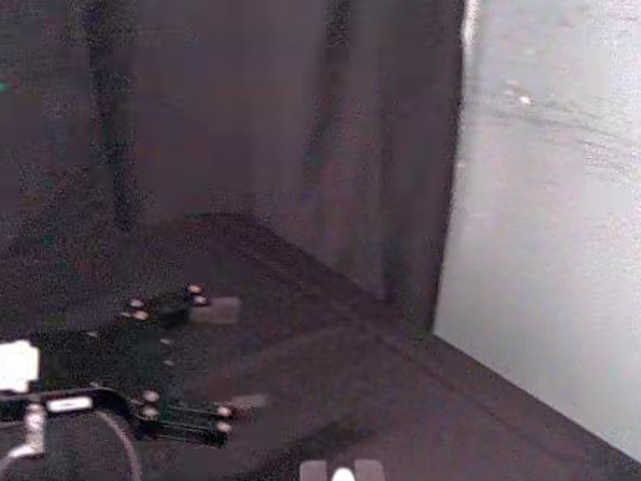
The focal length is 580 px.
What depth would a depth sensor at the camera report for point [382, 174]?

89.9 cm from the camera.

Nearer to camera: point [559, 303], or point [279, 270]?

Pretty sure it's point [279, 270].

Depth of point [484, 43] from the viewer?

It's 81.8 cm away.

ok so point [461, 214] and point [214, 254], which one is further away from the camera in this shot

Point [461, 214].

